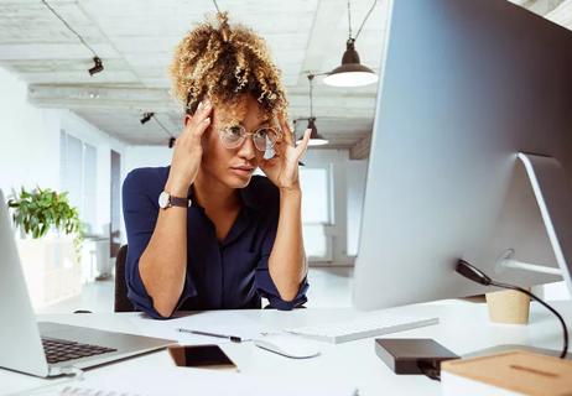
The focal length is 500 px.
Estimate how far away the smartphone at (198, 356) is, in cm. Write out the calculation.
Edge pixels: (168, 348), (235, 367)
Actual size across the line of sight ≈ 11.0 cm
Size in pixels = √((235 - 168)² + (367 - 348)²) = 70 px
Depth = focal length × actual size / size in pixels = 500 × 11.0 / 70 = 78.6 cm
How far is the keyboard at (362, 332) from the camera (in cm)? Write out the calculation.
Edge pixels: (303, 337), (438, 318)
Actual size across the line of sight ≈ 28.1 cm
Size in pixels = √((438 - 303)² + (337 - 318)²) = 136 px
Depth = focal length × actual size / size in pixels = 500 × 28.1 / 136 = 103.3 cm
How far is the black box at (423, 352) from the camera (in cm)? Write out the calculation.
Edge pixels: (378, 356), (458, 356)
Actual size across the line of sight ≈ 12.3 cm
Size in pixels = 458 - 378 = 80 px
Depth = focal length × actual size / size in pixels = 500 × 12.3 / 80 = 76.9 cm
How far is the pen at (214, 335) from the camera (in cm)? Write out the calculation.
Edge pixels: (178, 330), (243, 340)
Actual size across the line of sight ≈ 12.8 cm
Size in pixels = √((243 - 178)² + (340 - 330)²) = 66 px
Depth = focal length × actual size / size in pixels = 500 × 12.8 / 66 = 97.0 cm
